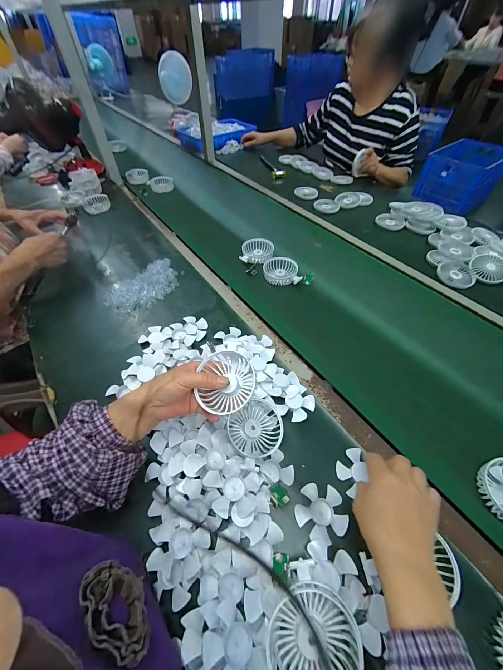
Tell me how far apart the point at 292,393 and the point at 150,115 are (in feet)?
8.473

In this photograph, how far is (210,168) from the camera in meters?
1.267

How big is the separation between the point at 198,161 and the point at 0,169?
915 millimetres

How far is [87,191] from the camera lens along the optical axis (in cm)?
101.5

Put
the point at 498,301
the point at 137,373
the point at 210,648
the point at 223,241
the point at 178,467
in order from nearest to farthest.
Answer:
the point at 210,648, the point at 178,467, the point at 137,373, the point at 498,301, the point at 223,241

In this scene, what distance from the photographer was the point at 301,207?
0.974 meters

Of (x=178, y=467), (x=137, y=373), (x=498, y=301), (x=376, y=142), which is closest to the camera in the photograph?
(x=178, y=467)

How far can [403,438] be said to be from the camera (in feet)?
1.487

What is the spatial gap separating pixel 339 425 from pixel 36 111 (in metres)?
1.615

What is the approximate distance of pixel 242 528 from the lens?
0.356m

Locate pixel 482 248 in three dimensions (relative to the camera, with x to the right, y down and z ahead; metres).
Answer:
(0.656, -0.245, 0.751)

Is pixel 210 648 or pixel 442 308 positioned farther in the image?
pixel 442 308

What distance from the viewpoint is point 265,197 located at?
1092 mm

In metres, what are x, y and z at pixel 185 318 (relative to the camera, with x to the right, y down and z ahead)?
(-0.151, -0.038, 0.603)

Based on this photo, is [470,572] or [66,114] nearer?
[470,572]

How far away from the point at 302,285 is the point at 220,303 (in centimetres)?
21.7

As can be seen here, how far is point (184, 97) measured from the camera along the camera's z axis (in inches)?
77.61

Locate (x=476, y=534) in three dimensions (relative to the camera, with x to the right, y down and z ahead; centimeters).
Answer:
(30.8, 27.4, 36.3)

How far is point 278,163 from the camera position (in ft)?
4.324

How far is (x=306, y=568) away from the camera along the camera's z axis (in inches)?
12.07

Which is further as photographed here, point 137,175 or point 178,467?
point 137,175

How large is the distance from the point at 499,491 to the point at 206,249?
1.077 metres

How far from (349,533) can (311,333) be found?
1.192 feet
